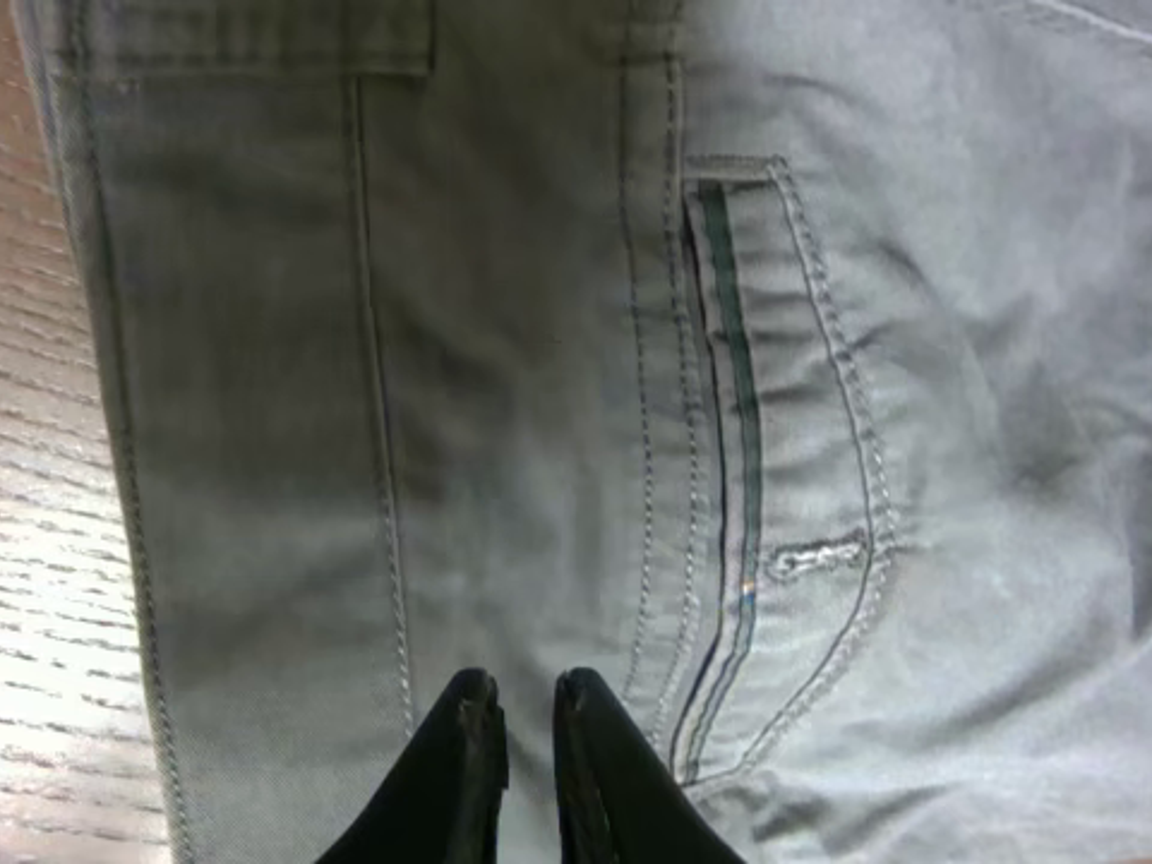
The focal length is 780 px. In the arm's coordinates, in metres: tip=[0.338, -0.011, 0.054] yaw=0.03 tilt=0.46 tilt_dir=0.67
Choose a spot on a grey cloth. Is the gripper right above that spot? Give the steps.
Grey cloth: pixel (697, 344)
Spot straight below the gripper: (448, 603)
Offset right in the image ≈ 0.041 m
Offset up in the image ≈ 0.042 m
Image right, in the arm's axes = (cos(yaw), sin(yaw)) = (cos(0.03), sin(0.03)) = (1.000, 0.030)
Image up, in the arm's axes = (-sin(yaw), cos(yaw)) = (-0.030, 1.000)
Move = offset right × image right + offset up × image up = 0.041 × (1.000, 0.030) + 0.042 × (-0.030, 1.000) = (0.040, 0.043) m
New position = tip + move = (0.338, -0.011) + (0.040, 0.043) = (0.378, 0.032) m
Length of the move = √(0.040² + 0.043²) = 0.059 m
Lined up (within 0.02 m)? 0.059 ≥ 0.02, so no
